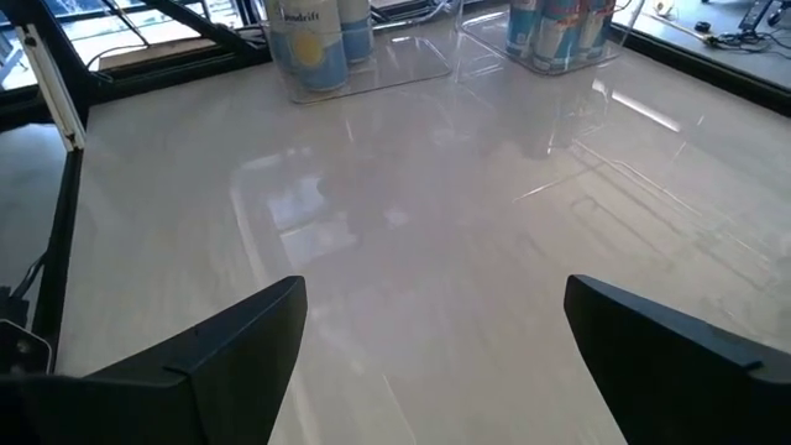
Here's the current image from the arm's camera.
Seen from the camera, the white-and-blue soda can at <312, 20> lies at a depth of 45.3 centimeters.
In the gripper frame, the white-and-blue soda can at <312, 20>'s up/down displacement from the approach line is 11.2 centimeters up.
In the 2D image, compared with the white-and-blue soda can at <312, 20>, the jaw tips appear lower.
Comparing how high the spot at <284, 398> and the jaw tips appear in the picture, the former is lower.
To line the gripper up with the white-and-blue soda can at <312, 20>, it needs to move 11.4 centimeters left.
